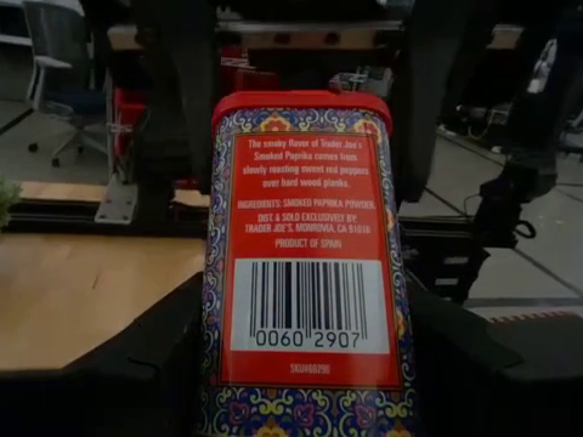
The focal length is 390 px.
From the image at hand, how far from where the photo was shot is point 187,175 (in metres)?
0.54

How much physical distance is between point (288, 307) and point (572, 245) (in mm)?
3525

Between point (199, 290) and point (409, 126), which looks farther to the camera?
point (409, 126)

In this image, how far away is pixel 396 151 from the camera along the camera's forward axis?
0.13 meters

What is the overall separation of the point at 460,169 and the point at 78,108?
3.38 meters

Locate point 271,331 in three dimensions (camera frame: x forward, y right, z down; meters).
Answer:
(0.077, -0.004, 0.022)

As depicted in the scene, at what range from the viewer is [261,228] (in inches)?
3.39

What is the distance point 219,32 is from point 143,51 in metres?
0.03

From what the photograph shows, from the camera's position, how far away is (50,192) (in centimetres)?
61.5

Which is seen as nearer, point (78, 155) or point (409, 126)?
point (409, 126)

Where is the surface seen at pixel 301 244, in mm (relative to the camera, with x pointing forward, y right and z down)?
(85, 2, 6)

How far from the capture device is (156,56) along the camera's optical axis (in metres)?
0.15

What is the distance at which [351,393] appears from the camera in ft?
0.24

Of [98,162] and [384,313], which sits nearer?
[384,313]

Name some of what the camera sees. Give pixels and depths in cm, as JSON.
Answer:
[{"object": "barcode label", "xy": [307, 305], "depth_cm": 7.9}]

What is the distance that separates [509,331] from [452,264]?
2.280 feet

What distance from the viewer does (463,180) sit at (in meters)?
3.58

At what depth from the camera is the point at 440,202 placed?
9.940ft
